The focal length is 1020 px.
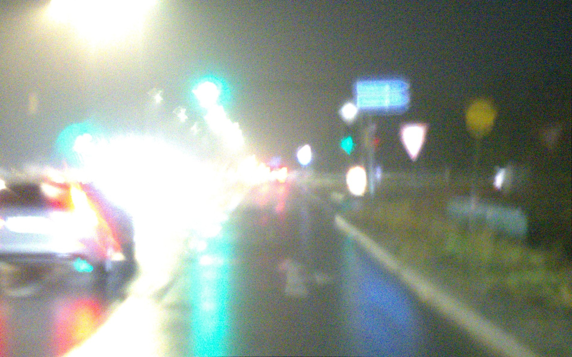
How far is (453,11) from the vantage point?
47860 millimetres

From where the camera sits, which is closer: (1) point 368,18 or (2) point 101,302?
(2) point 101,302

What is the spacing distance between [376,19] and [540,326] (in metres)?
40.9

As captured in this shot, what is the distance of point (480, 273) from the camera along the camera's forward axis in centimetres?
1211

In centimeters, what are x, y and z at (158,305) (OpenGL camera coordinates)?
(-138, -142, -1116)

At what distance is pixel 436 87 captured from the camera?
1902 inches

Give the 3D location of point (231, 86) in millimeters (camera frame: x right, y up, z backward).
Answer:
(-2585, 4332, -50087)

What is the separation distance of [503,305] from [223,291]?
434 cm

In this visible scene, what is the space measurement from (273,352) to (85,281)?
4.74 metres

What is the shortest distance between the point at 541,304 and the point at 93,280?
18.9 ft

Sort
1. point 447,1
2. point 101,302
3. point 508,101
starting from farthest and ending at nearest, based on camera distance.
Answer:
point 447,1
point 508,101
point 101,302

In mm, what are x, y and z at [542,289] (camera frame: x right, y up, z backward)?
(2798, -1232, -11036)

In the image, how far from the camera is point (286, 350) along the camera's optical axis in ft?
28.3

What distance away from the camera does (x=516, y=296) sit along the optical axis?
1033cm

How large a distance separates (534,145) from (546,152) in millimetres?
591

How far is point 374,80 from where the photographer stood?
48571 millimetres

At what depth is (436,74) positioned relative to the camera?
48215 millimetres

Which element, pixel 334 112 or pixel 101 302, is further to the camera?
pixel 334 112

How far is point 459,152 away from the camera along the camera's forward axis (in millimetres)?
48688

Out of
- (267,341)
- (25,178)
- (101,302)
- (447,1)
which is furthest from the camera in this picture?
(447,1)

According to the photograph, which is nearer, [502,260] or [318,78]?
[502,260]

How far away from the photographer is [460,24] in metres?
47.9

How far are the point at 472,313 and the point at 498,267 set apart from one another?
9.77ft
